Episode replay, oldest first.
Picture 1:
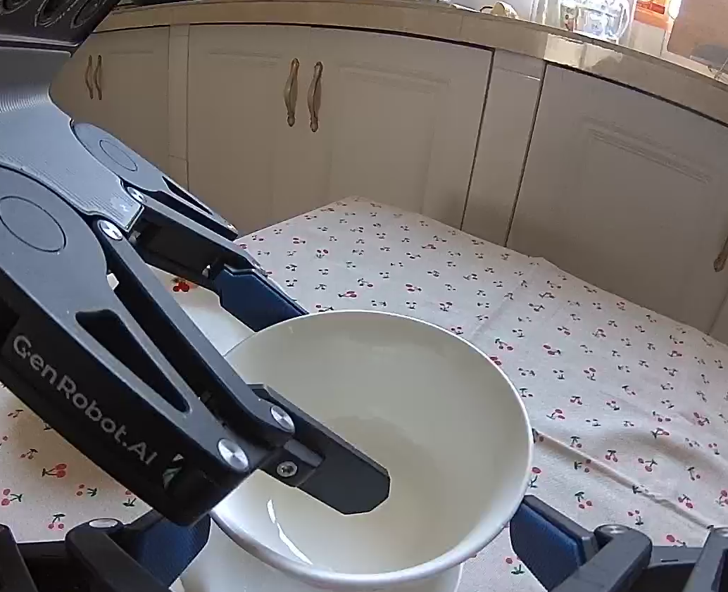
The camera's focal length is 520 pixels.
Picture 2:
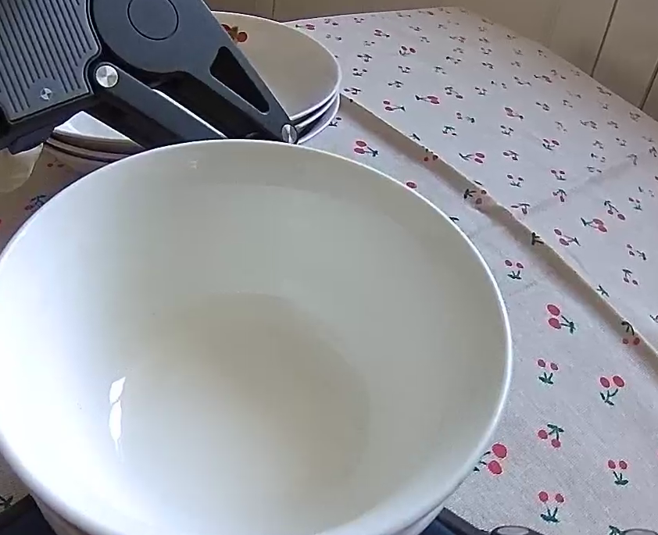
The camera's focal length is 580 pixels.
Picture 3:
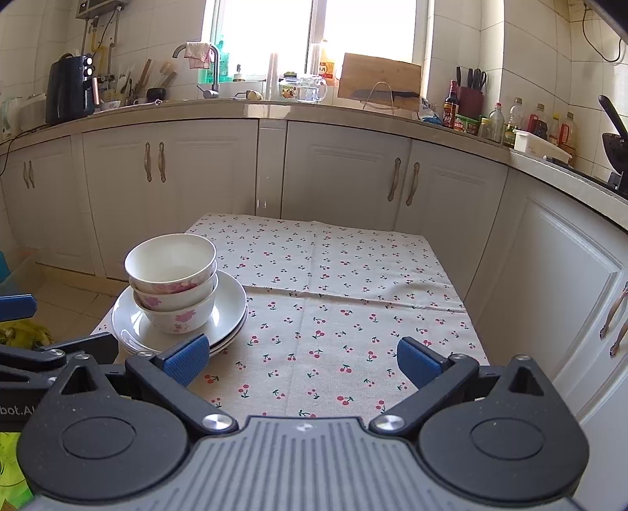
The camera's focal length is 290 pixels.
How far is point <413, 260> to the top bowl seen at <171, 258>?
18 inches
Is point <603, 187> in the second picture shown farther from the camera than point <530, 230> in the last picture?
no
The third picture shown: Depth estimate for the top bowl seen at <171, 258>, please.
14 inches
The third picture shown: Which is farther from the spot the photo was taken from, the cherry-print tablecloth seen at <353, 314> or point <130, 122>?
point <130, 122>
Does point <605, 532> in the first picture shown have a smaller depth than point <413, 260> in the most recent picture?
yes
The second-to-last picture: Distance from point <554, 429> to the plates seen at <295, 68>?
10 inches
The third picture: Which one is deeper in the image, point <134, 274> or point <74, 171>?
point <74, 171>
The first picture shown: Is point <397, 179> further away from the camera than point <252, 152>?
no
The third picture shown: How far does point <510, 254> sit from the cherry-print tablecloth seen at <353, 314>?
28 inches
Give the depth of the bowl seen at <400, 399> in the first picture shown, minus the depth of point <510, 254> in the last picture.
-24 inches
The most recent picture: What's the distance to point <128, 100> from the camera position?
44 inches
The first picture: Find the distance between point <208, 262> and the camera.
7 inches
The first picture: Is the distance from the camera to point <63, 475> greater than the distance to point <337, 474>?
yes
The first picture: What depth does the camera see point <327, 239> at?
24 inches
